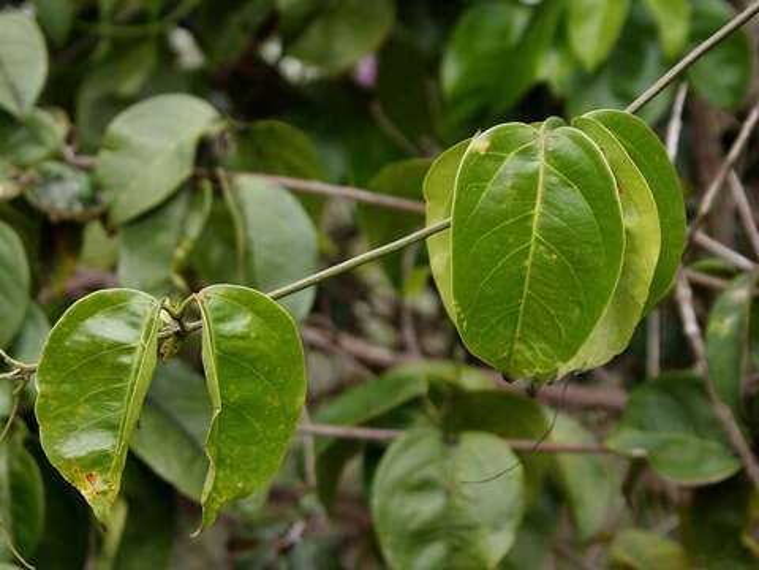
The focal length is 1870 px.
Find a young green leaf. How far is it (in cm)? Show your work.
Location: (535, 244)
Opposite edges: (525, 377), (544, 124)
Size in pixels = √((544 − 525)² + (377 − 124)²) = 254 px
Actual size ≈ 7.7 cm
Distance from the camera = focal length × actual size / size in pixels = 1870 × 7.7 / 254 = 56.7 cm
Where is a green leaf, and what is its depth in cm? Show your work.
Location: (636, 254)
Opposite edges: (611, 358), (620, 143)
Size in pixels = √((620 − 611)² + (358 − 143)²) = 215 px
Actual size ≈ 6.9 cm
Distance from the camera = focal length × actual size / size in pixels = 1870 × 6.9 / 215 = 60.0 cm
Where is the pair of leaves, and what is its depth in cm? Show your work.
Location: (122, 377)
Opposite edges: (37, 399), (302, 380)
Size in pixels = √((302 − 37)² + (399 − 380)²) = 266 px
Actual size ≈ 8.3 cm
Distance from the camera = focal length × actual size / size in pixels = 1870 × 8.3 / 266 = 58.3 cm
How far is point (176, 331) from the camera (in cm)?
59.2
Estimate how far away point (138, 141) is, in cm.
86.2
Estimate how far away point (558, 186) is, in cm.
57.1
